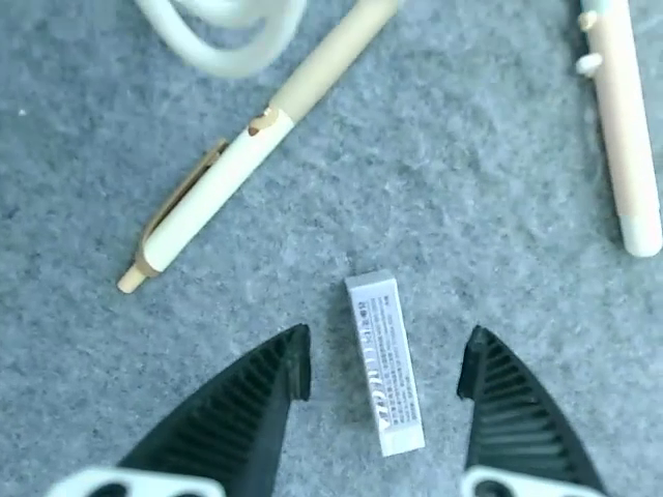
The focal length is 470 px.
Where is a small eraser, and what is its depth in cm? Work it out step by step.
Location: (383, 362)
Opposite edges: (369, 274), (406, 452)
Apparent span = √((406 − 369)² + (452 − 274)²) = 182 px
Real span ≈ 6.1 cm
Depth = focal length × real span ÷ apparent span = 470 × 6.1 ÷ 182 = 15.8 cm
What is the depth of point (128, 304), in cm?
15.9
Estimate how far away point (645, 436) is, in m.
0.172
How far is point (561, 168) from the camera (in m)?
0.159
